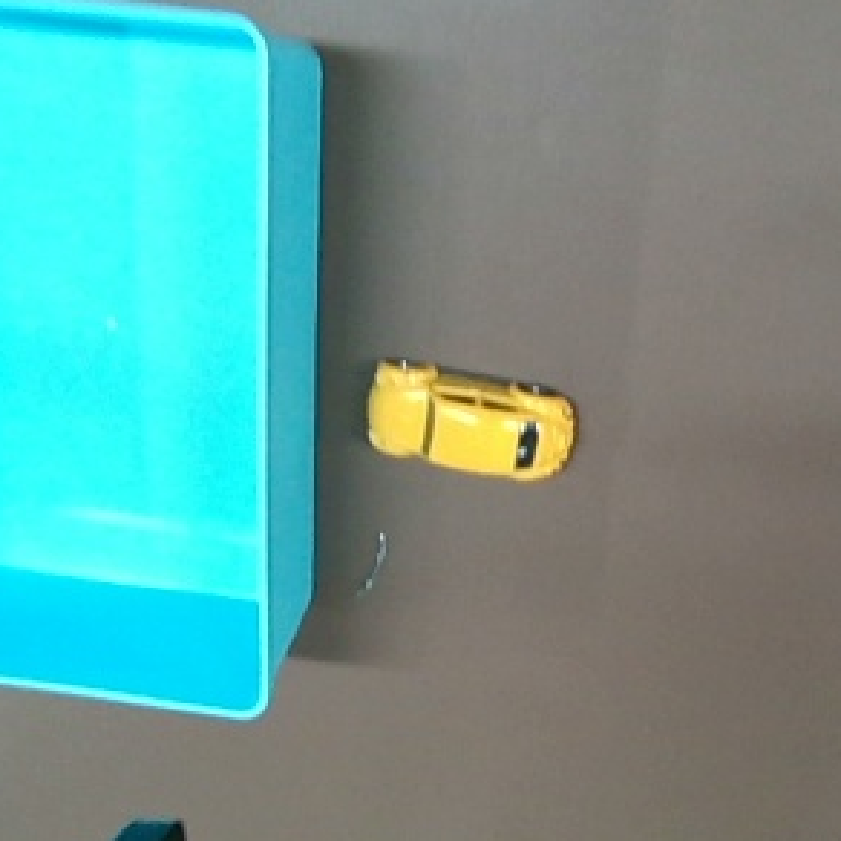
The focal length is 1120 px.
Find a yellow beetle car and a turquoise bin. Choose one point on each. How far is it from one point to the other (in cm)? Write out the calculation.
Yellow beetle car: pixel (473, 424), depth ≈ 55.3 cm
Turquoise bin: pixel (18, 217), depth ≈ 56.7 cm
Gap in the image plane ≈ 25.8 cm
Depth gap = 56.7 − 55.3 = 1.4 cm
Distance = √(gap in the image plane² + depth gap²) = √(25.8² + 1.4²) = 25.8 cm
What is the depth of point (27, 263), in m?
0.575
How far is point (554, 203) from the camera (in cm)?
54.6
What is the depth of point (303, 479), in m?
0.576
